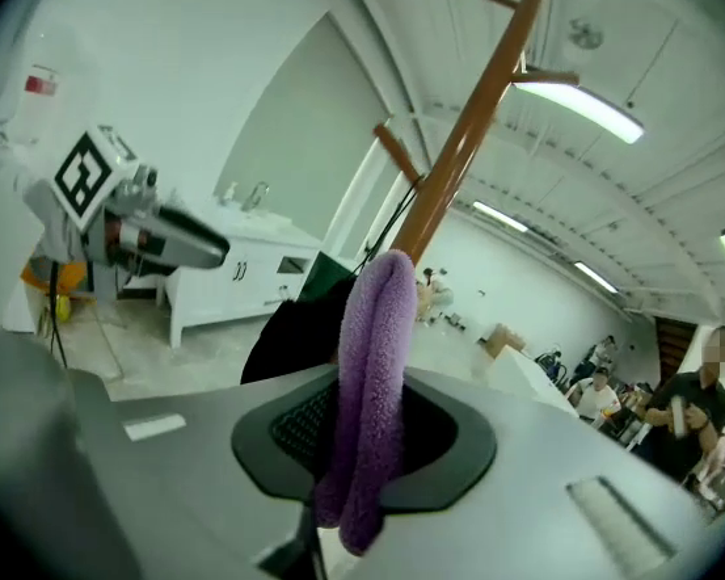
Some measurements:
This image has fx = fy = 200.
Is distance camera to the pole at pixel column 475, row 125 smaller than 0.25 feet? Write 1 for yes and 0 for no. 0
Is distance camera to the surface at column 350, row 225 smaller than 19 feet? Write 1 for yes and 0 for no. 1
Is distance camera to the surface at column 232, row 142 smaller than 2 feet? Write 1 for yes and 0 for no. 0
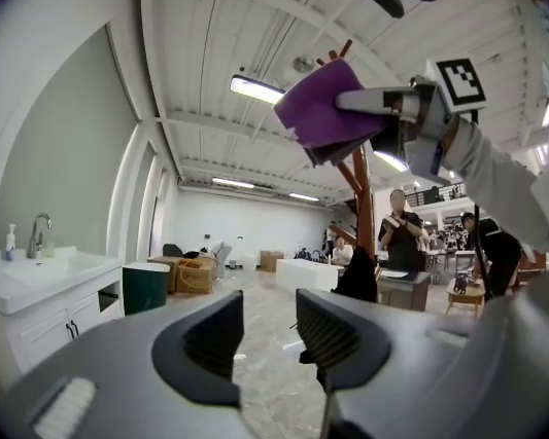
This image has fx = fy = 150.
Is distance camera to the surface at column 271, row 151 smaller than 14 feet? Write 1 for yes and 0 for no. 1
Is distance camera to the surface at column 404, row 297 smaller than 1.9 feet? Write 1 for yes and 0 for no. 0
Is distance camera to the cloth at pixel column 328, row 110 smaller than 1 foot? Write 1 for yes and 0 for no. 1
